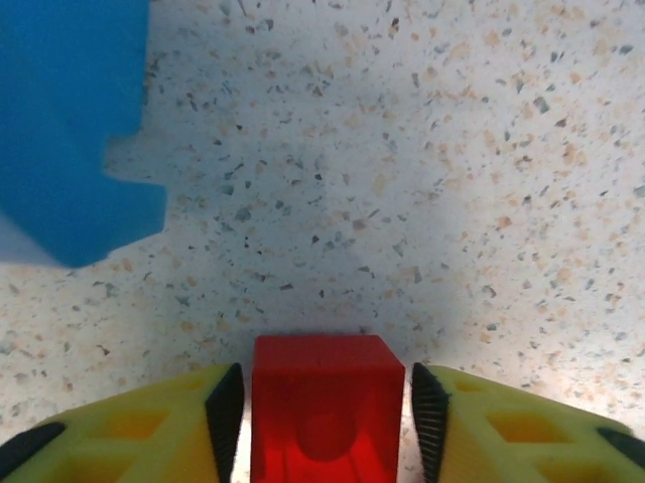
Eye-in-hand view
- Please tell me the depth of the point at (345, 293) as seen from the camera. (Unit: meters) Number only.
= 0.103
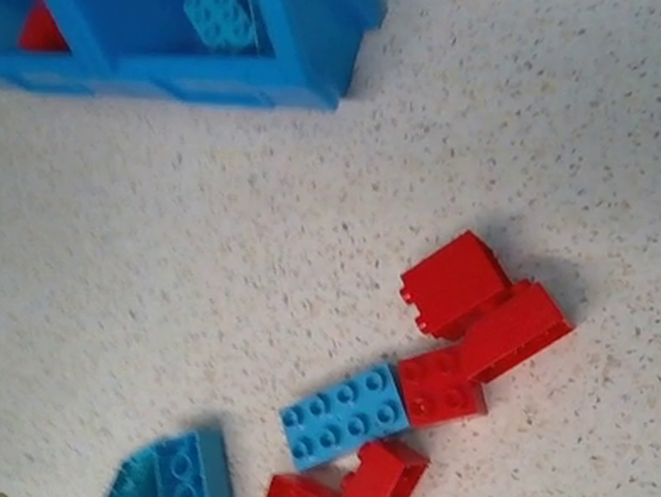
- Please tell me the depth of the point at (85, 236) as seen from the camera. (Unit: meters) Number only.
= 0.459
